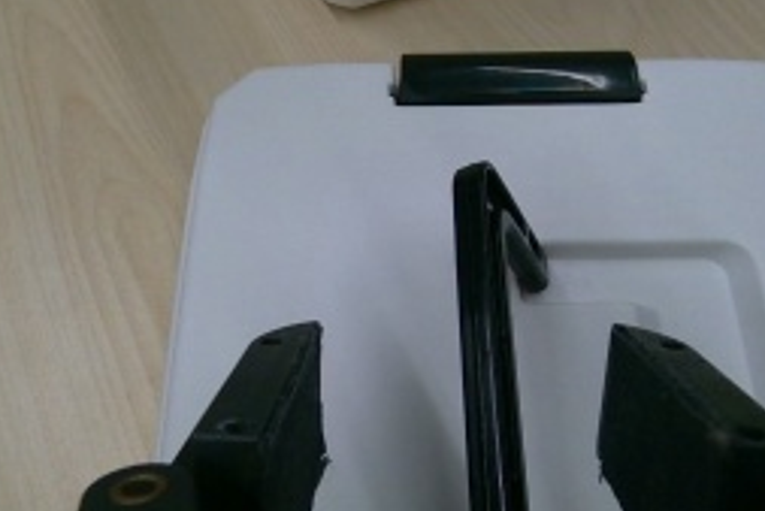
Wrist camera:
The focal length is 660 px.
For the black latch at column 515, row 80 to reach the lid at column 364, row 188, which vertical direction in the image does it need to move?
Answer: Down.
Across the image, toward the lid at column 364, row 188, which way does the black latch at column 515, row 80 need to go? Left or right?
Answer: Left.
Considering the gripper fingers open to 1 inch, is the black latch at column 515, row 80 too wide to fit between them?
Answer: No.
